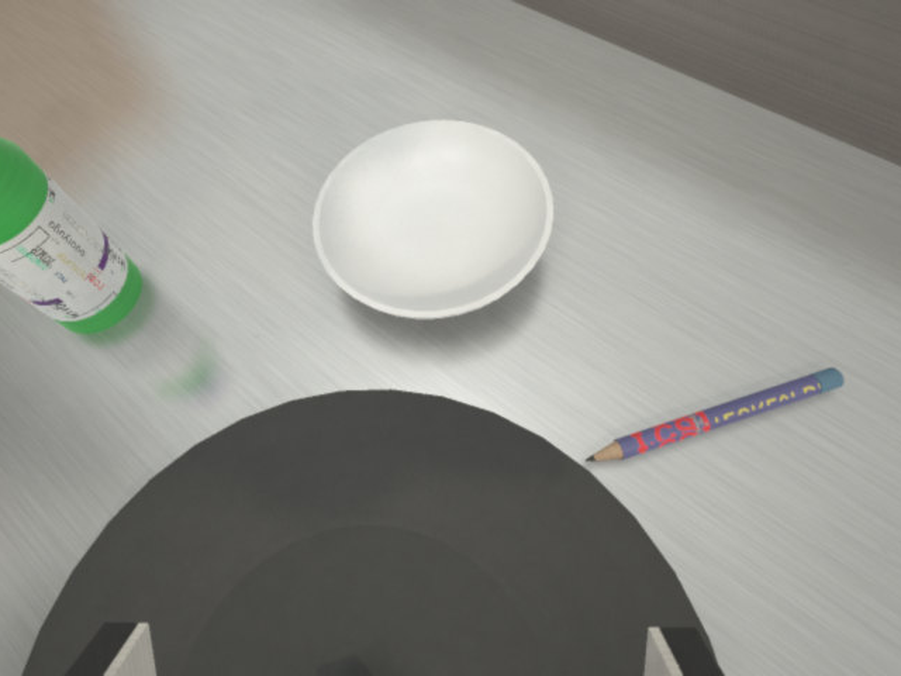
how much do we translate the arm in the plane normal to the approach direction to target the bowl located at 432,218 Answer: Right by 0.7 cm, up by 8.6 cm.
how much do we translate the arm in the plane normal to the approach direction to target the pen located at 721,414 Answer: Right by 13.0 cm, up by 0.9 cm.
Which is the closer one to the gripper tips, pixel 545,535 or pixel 715,599? Answer: Pixel 545,535.
How far is pixel 546,517 from where the fingertips are? Answer: 12.1 cm.
How far should the end effector advance along its axis to be level with the bowl located at 432,218? Answer: 21.6 cm.
From the fingertips, how far forward (along the gripper axis) is the pen located at 721,414? Answer: 13.2 cm.
